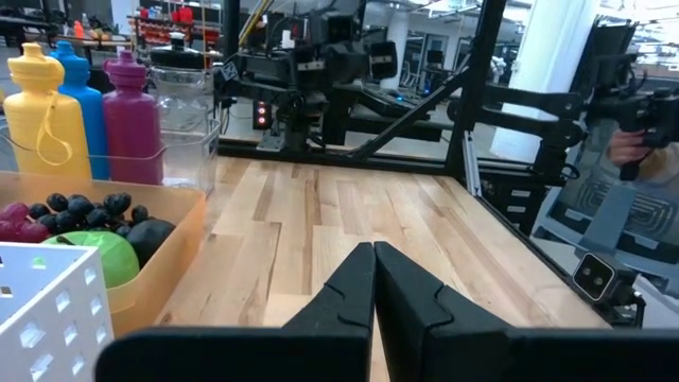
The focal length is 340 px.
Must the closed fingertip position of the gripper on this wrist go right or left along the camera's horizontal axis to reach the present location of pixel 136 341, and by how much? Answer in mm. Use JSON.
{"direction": "left", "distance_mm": 31}

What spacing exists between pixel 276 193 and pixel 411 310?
0.532m

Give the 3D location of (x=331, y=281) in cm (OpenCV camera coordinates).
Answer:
(-0.2, 2.0, 7.7)

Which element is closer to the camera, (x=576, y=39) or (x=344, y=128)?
(x=344, y=128)

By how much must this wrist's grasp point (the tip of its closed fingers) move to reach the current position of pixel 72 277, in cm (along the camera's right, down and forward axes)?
(-13.9, 2.1, 5.2)

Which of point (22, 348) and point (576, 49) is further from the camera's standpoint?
point (576, 49)

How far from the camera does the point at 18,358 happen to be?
134 millimetres

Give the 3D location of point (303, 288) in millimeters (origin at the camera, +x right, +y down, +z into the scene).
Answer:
(-41, 99, 361)

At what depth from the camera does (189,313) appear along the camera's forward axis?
309mm

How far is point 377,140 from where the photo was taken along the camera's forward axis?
2.487ft

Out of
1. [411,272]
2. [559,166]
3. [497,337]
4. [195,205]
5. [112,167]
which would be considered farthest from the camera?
[559,166]

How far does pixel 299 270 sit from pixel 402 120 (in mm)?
463

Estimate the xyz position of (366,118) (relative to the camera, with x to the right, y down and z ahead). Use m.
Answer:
(0.075, -0.236, 1.072)

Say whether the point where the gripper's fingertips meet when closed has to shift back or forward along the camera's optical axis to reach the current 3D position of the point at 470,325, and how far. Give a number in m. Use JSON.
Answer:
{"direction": "back", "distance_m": 0.051}

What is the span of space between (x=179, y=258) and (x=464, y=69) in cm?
63.9

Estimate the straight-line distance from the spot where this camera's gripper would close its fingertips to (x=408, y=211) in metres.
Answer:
0.479

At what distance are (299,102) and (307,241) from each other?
344 millimetres

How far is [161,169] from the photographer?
1.707 feet

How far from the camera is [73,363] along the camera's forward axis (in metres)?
0.168

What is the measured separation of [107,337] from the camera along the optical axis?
0.650 ft

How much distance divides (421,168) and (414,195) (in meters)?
0.154

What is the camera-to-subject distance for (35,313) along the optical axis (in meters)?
0.141

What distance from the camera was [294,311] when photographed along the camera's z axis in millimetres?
327

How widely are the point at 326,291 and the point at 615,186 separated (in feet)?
5.100

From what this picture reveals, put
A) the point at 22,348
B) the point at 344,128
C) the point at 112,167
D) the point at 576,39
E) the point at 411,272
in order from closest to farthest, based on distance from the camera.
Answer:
the point at 411,272 < the point at 22,348 < the point at 112,167 < the point at 344,128 < the point at 576,39

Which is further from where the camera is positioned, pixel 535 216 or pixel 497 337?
pixel 535 216

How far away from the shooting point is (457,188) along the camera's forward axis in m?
0.722
